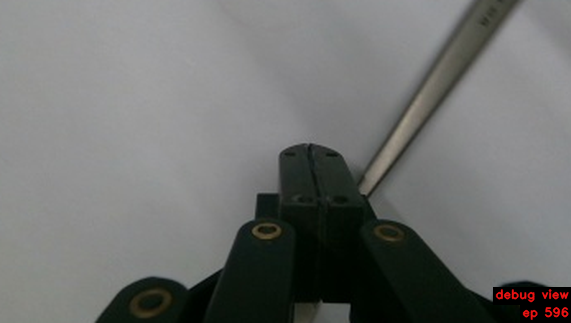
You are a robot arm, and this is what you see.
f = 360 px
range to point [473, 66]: 0.119 m
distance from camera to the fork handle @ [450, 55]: 0.119 m
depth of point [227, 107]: 0.113 m
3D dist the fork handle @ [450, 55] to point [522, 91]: 0.027 m
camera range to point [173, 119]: 0.112 m
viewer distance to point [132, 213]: 0.108 m
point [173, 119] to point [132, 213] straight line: 0.031 m
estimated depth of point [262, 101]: 0.114 m
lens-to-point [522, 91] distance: 0.119 m
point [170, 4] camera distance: 0.117 m
